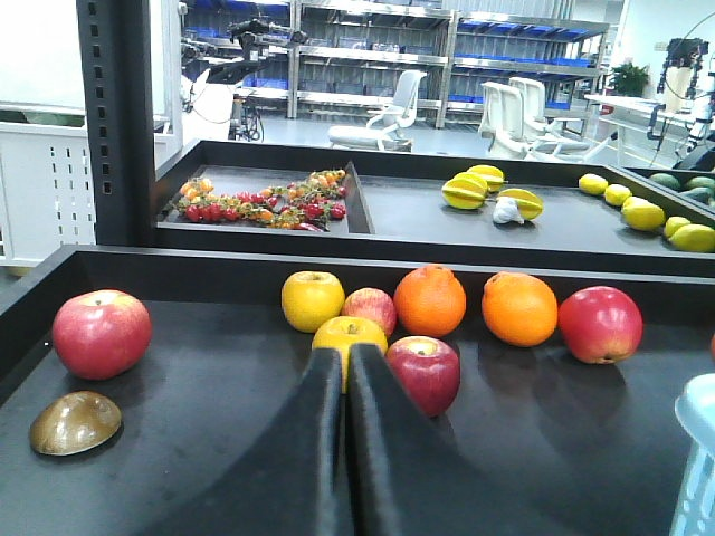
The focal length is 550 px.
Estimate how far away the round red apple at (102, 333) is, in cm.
56.9
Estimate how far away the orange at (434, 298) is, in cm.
70.3
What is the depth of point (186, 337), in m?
0.676
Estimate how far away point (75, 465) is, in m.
0.469
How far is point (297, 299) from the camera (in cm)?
68.6
